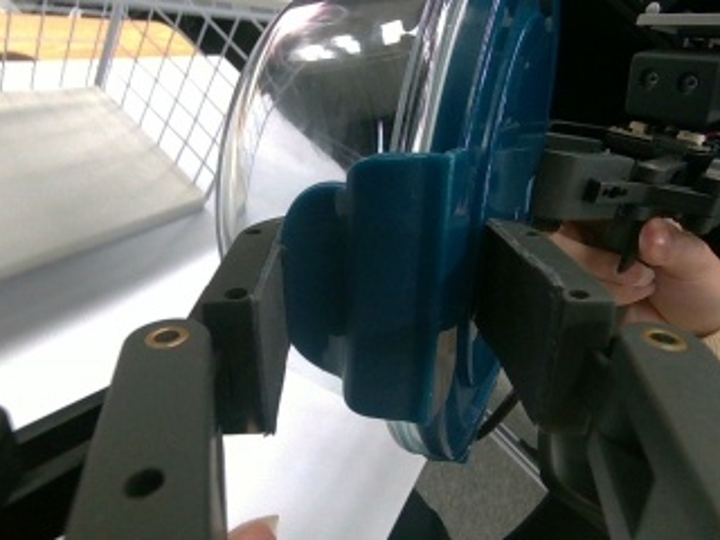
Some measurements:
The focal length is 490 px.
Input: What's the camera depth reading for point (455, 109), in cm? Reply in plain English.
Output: Somewhere near 9.8 centimeters.
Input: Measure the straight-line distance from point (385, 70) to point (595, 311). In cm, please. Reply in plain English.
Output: Looks like 7.3 centimeters.
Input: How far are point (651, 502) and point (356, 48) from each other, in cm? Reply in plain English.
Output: Just about 11.2 centimeters.
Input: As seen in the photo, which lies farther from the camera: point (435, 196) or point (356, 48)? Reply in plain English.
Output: Point (356, 48) is farther.
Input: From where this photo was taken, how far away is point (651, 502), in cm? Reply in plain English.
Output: The depth is 6.1 centimeters.
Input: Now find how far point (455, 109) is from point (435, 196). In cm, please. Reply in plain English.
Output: That's roughly 2.0 centimeters.
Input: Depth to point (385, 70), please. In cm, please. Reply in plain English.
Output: Maybe 11.6 centimeters.
